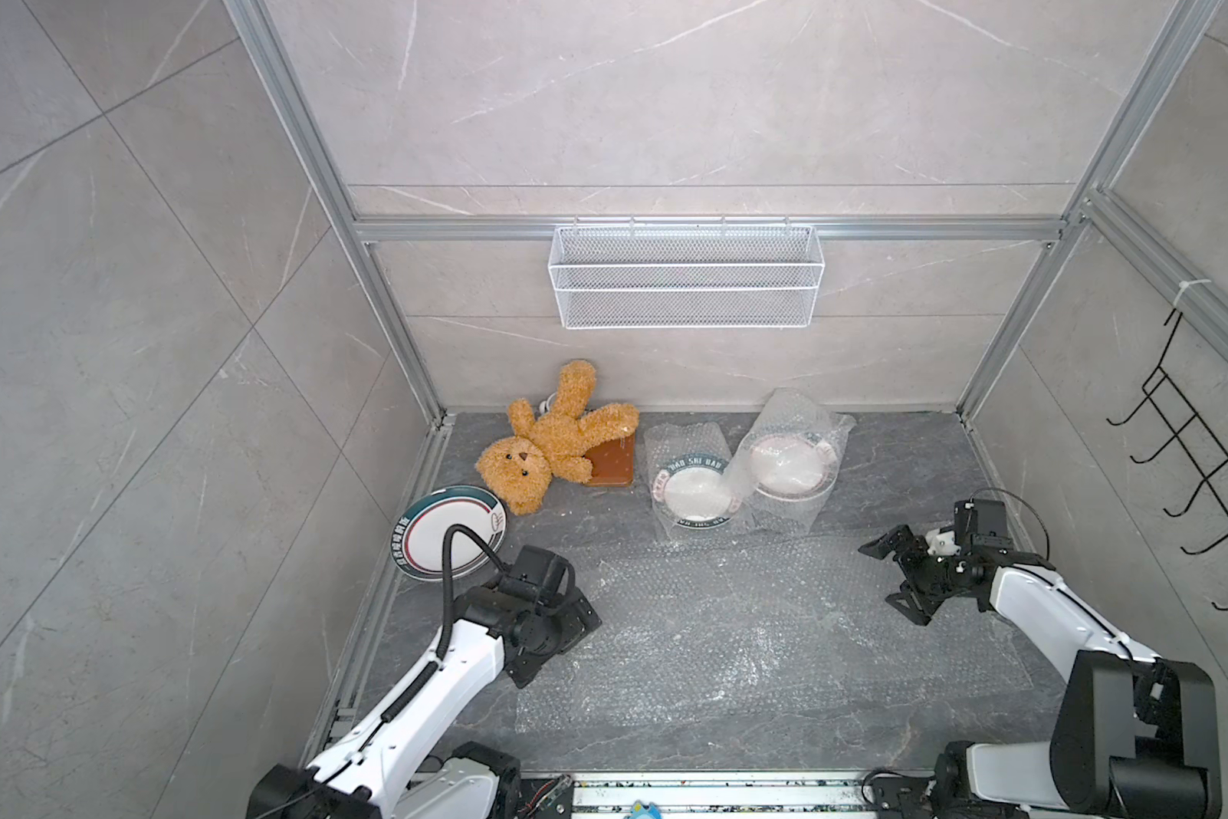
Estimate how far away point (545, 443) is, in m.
1.06
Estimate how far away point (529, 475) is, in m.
1.03
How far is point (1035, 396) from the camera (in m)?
1.04
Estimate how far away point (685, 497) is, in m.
1.07
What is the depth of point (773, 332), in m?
1.11
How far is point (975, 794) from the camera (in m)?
0.63
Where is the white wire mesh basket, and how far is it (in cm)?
(722, 267), 87.3 cm
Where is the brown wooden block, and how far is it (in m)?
(613, 459), 1.107 m
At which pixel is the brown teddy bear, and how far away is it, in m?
(517, 467), 1.019 m
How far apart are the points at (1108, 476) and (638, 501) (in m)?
0.79
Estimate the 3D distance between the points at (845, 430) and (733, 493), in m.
0.27
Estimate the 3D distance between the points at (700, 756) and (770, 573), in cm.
31.4
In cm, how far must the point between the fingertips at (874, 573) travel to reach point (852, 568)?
7.7
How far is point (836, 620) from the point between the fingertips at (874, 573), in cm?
9.8
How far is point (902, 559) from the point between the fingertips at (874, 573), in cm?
11.2
